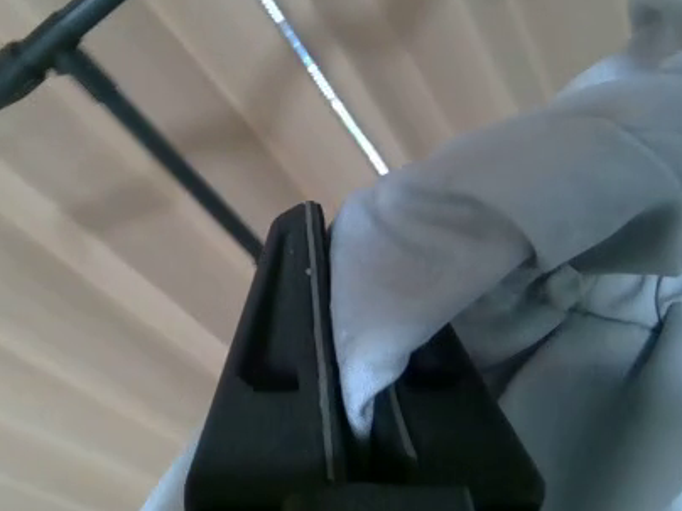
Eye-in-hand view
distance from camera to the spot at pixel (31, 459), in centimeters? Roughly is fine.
around 98 centimeters

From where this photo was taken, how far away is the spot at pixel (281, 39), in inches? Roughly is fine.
around 26 inches

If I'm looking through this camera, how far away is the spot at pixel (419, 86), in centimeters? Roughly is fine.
around 75 centimeters

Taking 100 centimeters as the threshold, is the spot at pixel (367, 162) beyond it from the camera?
no

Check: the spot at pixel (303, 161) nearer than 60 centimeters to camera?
no

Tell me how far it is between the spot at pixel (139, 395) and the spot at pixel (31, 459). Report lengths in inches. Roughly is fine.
around 10 inches

